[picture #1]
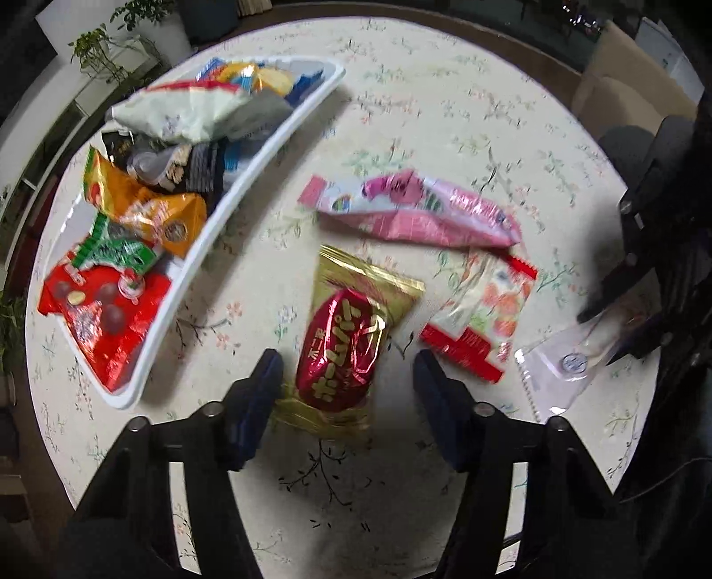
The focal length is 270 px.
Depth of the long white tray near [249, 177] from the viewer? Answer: I'd say 13.0 centimetres.
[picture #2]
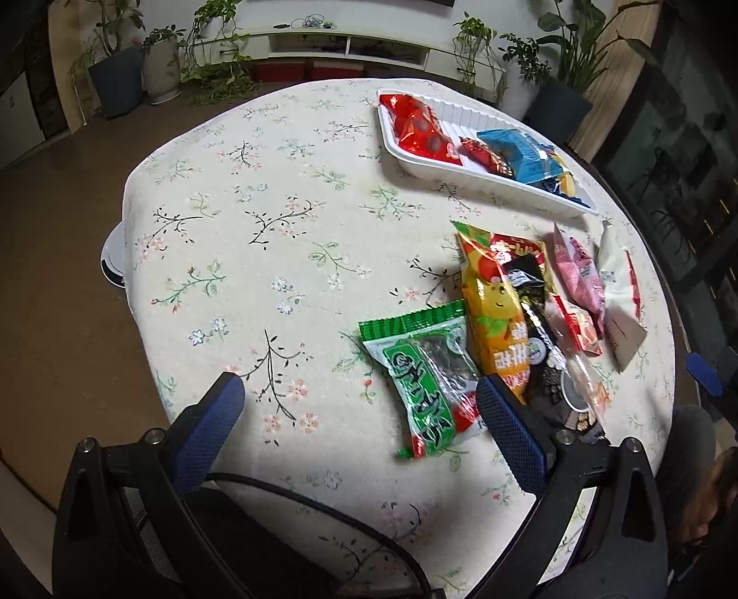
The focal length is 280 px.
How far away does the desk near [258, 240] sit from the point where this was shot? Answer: It's 18.8 centimetres away.
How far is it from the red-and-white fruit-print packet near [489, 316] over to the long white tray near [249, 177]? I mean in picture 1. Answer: The distance is about 14.3 centimetres.
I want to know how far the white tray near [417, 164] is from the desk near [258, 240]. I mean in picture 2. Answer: They're about 14.4 centimetres apart.
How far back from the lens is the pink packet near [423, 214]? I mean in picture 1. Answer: About 13.2 centimetres.
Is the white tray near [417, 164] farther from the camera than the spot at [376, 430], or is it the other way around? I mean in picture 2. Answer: It would be the white tray near [417, 164].
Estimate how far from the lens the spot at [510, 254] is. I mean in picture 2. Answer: It's 19.0 centimetres away.
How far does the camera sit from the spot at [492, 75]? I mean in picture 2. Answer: That's 133.3 centimetres.
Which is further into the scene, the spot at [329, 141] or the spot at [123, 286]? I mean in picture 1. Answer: The spot at [329, 141] is the farther one.
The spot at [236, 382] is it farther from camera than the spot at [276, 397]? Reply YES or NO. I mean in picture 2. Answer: NO
